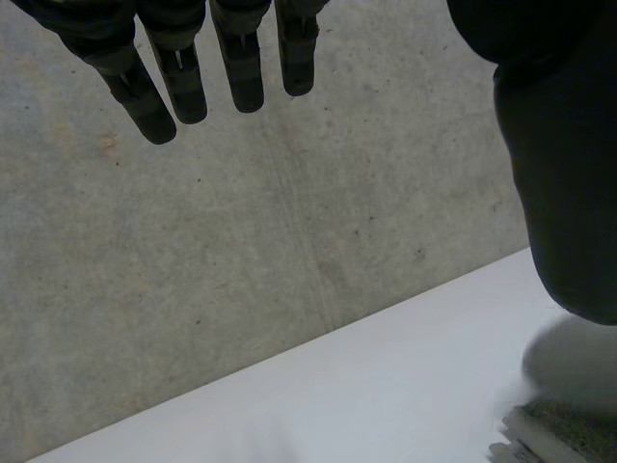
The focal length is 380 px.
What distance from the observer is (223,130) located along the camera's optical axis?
0.621m

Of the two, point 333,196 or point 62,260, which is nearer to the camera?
point 62,260

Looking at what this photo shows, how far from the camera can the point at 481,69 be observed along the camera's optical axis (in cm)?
77.2

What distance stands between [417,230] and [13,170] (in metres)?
0.664

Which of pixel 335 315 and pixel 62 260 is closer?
pixel 62 260

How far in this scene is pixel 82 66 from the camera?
55.9 centimetres

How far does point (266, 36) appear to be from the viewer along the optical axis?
0.644m

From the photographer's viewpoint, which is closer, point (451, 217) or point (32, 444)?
point (32, 444)

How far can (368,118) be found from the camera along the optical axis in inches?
27.47

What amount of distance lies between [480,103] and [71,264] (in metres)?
0.798

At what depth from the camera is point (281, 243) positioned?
64.7 centimetres

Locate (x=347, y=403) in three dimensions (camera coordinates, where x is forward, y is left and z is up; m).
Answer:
(0.448, -0.045, -0.201)

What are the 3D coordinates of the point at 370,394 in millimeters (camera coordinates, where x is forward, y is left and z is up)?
(451, -73, -192)

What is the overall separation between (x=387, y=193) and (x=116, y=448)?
1.898 ft

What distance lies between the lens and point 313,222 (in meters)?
0.665

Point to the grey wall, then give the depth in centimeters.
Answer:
(241, 232), 62.8 centimeters

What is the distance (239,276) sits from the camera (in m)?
0.626

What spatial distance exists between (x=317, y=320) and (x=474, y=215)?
1.264 ft
